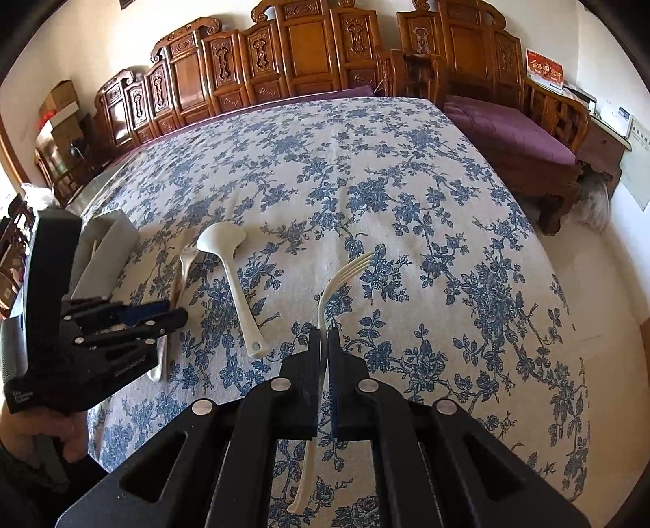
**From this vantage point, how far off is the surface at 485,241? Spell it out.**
Twenty-one centimetres.

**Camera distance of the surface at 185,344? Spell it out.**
Nineteen centimetres.

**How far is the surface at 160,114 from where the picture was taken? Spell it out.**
One hundred nine centimetres.

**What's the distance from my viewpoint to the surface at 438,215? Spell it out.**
Twenty-four centimetres.

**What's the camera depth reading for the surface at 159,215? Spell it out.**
Thirty-three centimetres.

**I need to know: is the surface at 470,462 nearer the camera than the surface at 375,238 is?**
Yep.

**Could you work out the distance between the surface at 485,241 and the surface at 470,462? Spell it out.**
Twenty-three centimetres.

